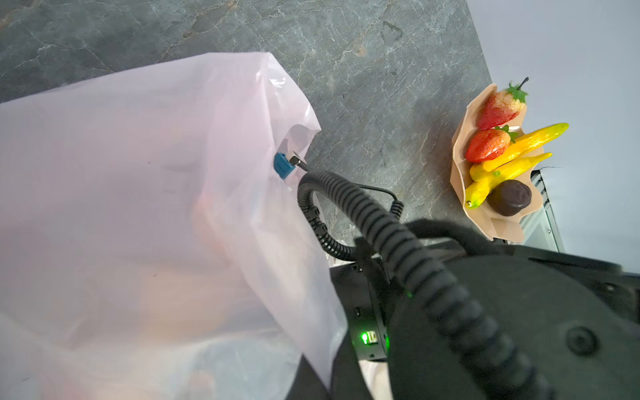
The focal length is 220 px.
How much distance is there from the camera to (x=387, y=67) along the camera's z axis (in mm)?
361

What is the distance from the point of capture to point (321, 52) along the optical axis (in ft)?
1.024

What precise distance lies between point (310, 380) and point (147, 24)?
32.3 cm

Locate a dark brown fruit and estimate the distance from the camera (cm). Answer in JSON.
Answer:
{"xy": [509, 202], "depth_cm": 38.8}

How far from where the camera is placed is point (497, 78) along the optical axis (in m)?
0.501

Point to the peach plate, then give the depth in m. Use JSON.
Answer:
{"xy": [498, 232], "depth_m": 0.394}

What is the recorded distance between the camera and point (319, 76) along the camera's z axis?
0.310 metres

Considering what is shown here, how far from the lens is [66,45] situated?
0.670 ft

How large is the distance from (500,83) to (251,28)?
53.6 centimetres

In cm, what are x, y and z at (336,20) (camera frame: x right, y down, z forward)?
(1.8, -23.7, 32.4)

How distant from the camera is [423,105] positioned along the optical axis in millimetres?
394

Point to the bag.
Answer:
[138,173]

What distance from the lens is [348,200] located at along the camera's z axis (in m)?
0.073

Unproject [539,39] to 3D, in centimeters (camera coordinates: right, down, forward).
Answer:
(41.4, -28.1, 43.0)

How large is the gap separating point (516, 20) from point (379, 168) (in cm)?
41.1

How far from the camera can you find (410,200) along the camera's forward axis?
0.374 m

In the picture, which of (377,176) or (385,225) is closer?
(385,225)

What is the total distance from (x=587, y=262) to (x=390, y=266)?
0.134m

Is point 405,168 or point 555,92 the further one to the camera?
point 555,92

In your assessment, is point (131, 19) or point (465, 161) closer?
point (131, 19)
